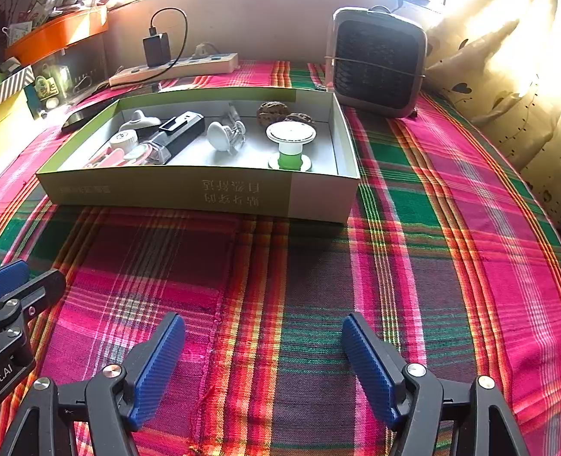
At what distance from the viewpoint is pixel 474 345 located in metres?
0.110

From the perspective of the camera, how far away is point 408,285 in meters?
0.136

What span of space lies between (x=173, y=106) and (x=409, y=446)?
0.312m

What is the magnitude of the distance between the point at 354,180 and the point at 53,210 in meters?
0.235

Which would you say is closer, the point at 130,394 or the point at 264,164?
the point at 130,394

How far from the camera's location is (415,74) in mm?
236

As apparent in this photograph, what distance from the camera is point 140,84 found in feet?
1.304

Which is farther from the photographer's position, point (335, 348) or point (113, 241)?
point (113, 241)

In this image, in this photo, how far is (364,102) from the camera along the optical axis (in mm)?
282

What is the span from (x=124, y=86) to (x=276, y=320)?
0.518m

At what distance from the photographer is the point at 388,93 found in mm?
263

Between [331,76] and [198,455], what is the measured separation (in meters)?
0.353

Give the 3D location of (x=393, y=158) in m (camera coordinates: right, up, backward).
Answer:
(0.105, 0.065, -0.225)

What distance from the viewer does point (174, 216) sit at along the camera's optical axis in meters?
0.162

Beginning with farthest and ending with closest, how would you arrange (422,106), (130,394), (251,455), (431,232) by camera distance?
(422,106), (431,232), (251,455), (130,394)

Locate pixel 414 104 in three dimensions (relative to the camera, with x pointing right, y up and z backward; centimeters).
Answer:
(16.0, 14.9, -26.4)

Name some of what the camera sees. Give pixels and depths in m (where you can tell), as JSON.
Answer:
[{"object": "curtain", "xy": [522, 89]}, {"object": "open green cardboard box", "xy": [177, 188], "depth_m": 0.150}, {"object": "grey heater", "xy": [378, 65], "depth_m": 0.243}]

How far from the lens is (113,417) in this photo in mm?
43
